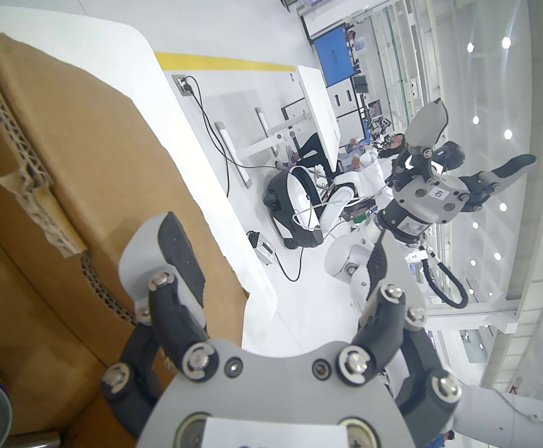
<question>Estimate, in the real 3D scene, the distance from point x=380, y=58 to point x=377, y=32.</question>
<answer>0.72 m.</answer>
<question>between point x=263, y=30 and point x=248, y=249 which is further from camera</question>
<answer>Point x=263, y=30.</answer>
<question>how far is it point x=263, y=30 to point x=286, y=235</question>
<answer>2.77 m.</answer>
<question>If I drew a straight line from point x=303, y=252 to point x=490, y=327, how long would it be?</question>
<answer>6.45 m.</answer>
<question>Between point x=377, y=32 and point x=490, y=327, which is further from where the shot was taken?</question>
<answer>Point x=377, y=32.</answer>
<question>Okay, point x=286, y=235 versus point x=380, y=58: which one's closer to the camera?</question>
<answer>Point x=286, y=235.</answer>
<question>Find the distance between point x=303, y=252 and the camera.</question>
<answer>2.28 m.</answer>
